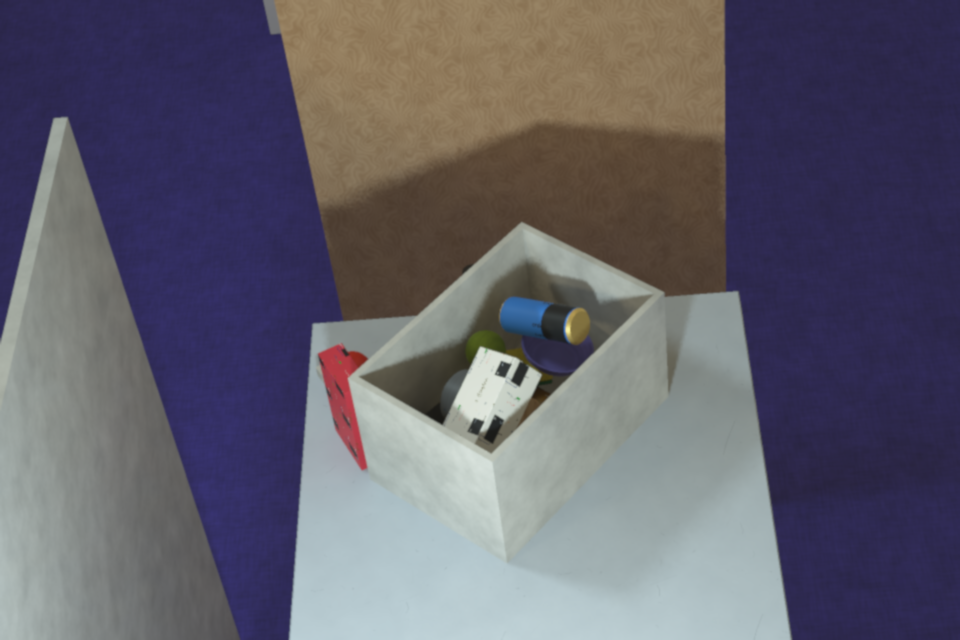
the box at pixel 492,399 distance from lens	2.5 m.
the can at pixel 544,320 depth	2.6 m.
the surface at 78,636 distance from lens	2.5 m.
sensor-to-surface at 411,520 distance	2.7 m.
